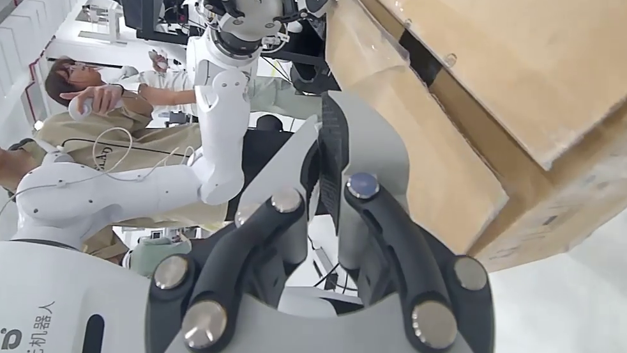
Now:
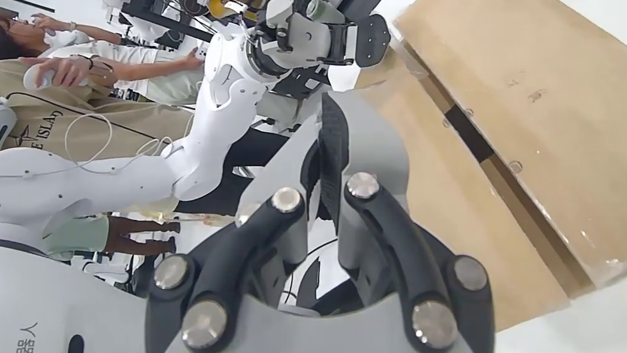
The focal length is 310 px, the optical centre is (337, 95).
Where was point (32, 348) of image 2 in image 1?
[48, 323]
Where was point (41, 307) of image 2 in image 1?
[61, 288]
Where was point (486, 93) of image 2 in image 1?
out of view
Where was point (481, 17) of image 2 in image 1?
out of view
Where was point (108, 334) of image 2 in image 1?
[128, 314]
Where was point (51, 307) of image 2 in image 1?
[70, 289]
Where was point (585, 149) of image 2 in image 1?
[519, 11]
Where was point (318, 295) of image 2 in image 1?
hidden
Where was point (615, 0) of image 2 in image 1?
out of view
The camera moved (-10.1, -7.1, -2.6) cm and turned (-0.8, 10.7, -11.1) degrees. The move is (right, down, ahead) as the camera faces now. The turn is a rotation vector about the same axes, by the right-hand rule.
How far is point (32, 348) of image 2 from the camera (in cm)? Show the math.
Match in image 1: (48, 323)
Lens distortion: too large to triangulate
Estimated depth ≈ 25.9 cm
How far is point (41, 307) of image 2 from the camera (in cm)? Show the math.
Match in image 1: (61, 288)
Lens distortion: too large to triangulate
Estimated depth ≈ 29.0 cm
